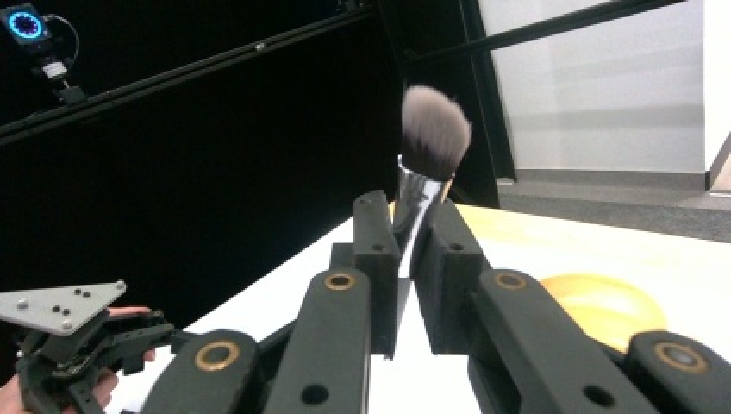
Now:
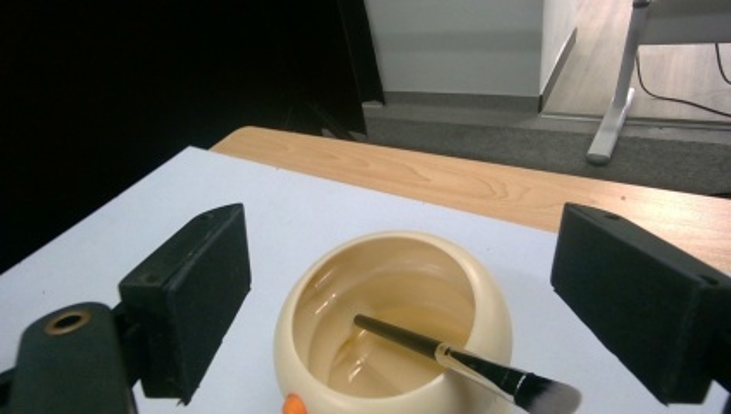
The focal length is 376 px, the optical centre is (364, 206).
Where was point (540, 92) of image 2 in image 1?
[706, 168]
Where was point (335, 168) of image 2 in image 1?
[492, 231]
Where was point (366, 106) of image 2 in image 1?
[498, 182]
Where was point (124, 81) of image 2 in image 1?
[299, 160]
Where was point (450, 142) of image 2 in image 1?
[593, 220]
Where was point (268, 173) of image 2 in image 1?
hidden
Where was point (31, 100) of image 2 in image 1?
[239, 175]
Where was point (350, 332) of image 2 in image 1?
hidden
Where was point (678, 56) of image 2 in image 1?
out of view
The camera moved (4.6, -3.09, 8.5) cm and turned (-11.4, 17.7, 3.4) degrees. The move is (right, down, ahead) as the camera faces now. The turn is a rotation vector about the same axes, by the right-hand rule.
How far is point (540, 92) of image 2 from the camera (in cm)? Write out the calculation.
In image 1: (706, 168)
Lens distortion: small
With the camera's turn undone = (706, 168) rotated by (11.4, -17.7, -3.4) degrees = (540, 90)
Parallax in y = 90 - 92 = -2 px, too small to triangulate
Estimated depth ~ 148.9 cm
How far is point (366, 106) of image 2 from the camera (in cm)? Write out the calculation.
In image 1: (498, 182)
Lens distortion: small
With the camera's turn undone = (498, 182) rotated by (11.4, -17.7, -3.4) degrees = (375, 104)
Parallax in x = 375 - 366 = 9 px, too small to triangulate
Estimated depth ~ 196.5 cm
